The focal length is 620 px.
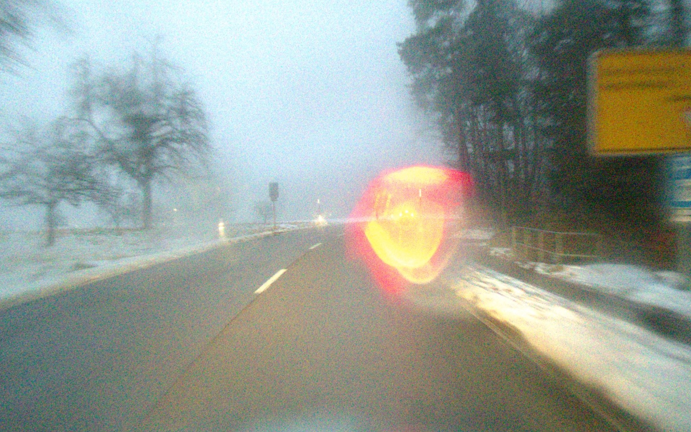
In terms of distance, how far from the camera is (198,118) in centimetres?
3907

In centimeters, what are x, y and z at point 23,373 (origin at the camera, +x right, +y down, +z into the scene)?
(-305, 142, 589)

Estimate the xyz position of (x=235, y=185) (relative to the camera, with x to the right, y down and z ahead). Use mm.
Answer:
(-4850, -1293, 27423)

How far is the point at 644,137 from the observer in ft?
34.7

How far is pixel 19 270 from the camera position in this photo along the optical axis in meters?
15.5

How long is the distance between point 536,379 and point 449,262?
33.4 feet

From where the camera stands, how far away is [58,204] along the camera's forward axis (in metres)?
25.8

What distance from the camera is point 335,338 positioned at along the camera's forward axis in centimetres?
748

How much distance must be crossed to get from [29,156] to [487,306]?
71.7 feet

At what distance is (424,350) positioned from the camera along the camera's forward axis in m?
6.95

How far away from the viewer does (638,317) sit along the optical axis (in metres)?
8.90

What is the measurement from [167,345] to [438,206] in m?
20.0

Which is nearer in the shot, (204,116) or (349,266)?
(349,266)

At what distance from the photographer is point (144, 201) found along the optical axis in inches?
1597

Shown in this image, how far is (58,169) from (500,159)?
2413cm

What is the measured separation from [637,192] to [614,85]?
7613 millimetres

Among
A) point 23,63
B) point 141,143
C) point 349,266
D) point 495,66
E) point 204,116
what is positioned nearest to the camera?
point 23,63

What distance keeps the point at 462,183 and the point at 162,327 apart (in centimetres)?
3334

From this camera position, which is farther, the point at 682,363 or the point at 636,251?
the point at 636,251

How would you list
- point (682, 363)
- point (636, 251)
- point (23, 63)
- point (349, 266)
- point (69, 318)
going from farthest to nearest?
point (349, 266) > point (636, 251) > point (23, 63) > point (69, 318) > point (682, 363)

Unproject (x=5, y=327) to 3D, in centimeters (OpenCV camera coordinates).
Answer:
(-446, 139, 813)

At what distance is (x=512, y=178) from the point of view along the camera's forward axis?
38.0 meters

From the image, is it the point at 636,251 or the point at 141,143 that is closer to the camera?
the point at 636,251
